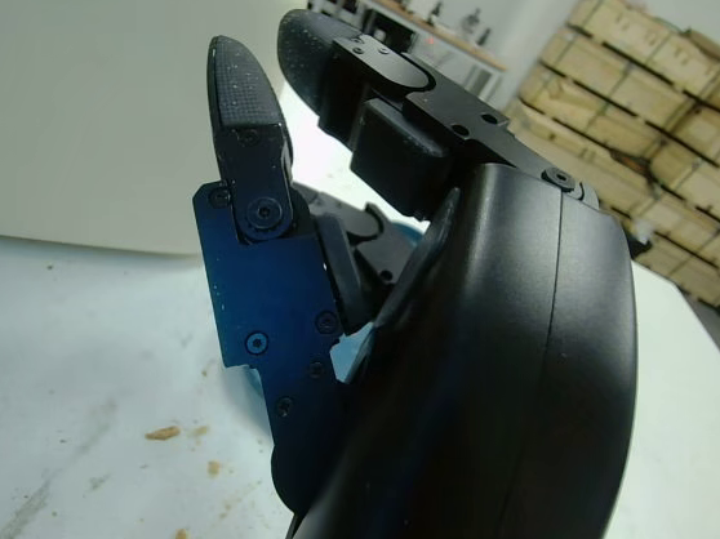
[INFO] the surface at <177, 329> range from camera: 20.3cm
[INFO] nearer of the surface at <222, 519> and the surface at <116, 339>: the surface at <222, 519>
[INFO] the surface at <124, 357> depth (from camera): 18.1cm
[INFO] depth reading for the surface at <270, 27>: 16.2cm
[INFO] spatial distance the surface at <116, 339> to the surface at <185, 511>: 8.3cm
